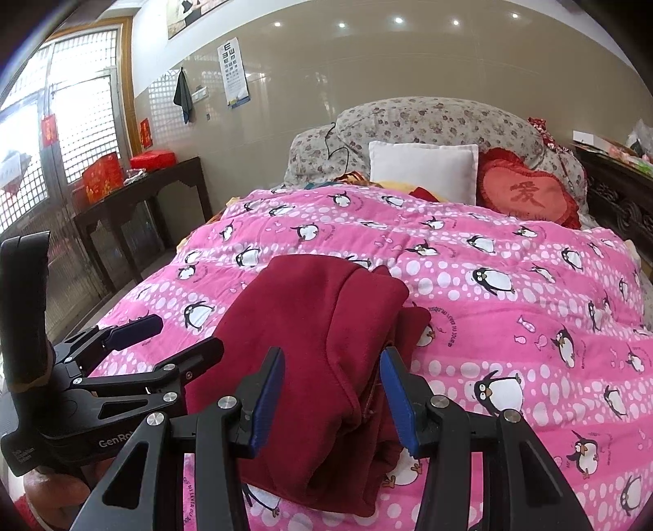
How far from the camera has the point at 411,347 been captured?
0.22 metres

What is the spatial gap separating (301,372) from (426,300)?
0.17 m

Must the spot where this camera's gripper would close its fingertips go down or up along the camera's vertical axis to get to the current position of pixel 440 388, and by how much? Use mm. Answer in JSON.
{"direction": "down", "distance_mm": 50}

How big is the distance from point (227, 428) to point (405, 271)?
0.28 m

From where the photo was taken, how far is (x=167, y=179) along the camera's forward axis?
4.336ft

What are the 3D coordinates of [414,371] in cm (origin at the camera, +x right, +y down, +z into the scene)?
(7.9, 7.5, 21.6)

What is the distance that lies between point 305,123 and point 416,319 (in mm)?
1312

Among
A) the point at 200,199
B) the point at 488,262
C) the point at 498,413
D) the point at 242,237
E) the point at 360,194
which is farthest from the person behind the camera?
the point at 200,199

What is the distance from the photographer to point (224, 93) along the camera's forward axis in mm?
1146

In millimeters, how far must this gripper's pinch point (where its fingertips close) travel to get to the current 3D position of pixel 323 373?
44

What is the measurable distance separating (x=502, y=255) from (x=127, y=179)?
1.89 metres

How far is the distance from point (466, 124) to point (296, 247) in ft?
2.77

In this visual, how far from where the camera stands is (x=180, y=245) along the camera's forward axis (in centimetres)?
67.9

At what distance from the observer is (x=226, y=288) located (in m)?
0.36

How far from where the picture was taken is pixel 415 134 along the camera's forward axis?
2.540 feet

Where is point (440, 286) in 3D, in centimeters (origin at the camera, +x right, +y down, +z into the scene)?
(12.9, -0.5, 27.3)

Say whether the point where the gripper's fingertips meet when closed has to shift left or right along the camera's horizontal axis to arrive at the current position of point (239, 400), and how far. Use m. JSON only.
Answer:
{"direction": "left", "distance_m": 0.031}

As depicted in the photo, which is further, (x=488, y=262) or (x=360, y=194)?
(x=360, y=194)

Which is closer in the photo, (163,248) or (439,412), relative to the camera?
(439,412)

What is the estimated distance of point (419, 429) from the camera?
6.4cm

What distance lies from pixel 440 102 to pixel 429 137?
0.572 ft

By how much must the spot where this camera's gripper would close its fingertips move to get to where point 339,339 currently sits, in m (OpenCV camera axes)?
(0.007, 0.001, 0.062)

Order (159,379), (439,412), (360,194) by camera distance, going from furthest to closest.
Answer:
(360,194)
(159,379)
(439,412)

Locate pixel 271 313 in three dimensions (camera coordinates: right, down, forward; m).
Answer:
(-0.053, 0.021, 0.230)

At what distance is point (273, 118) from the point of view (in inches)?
46.38

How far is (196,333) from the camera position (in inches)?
11.90
